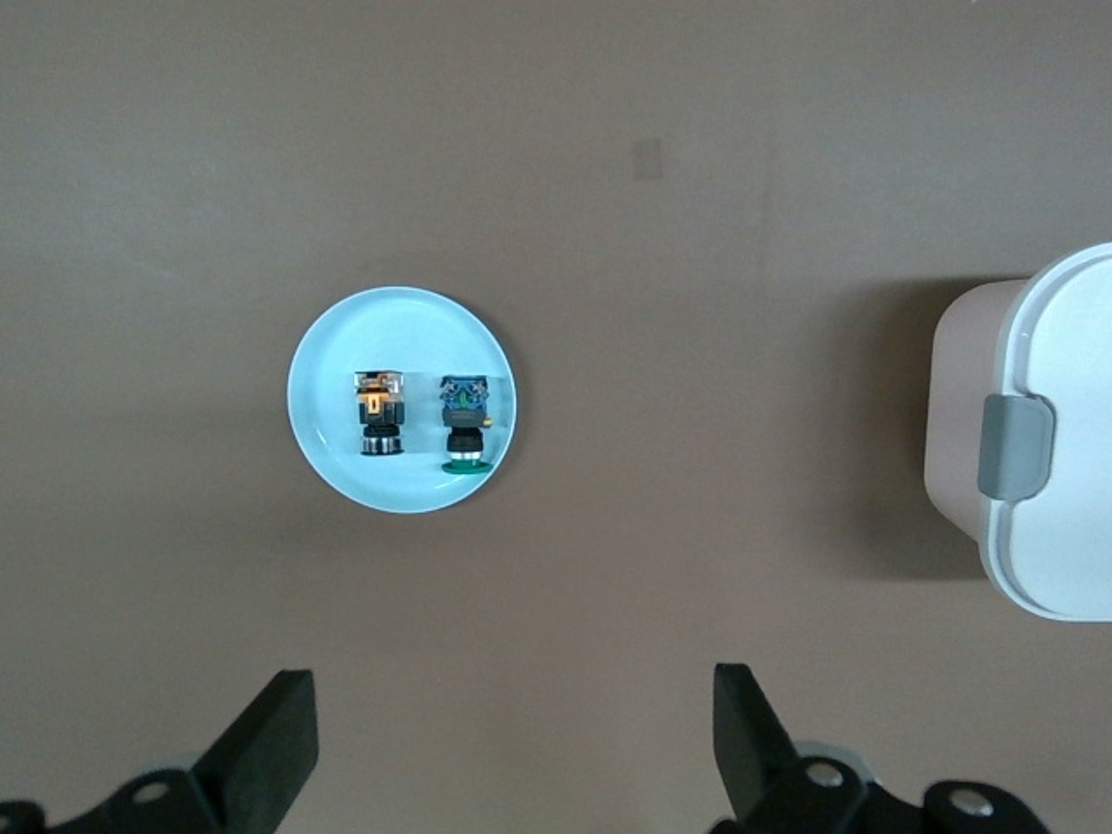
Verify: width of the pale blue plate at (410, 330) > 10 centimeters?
Yes.
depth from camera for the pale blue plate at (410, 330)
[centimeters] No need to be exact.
Roughly 55 centimeters.
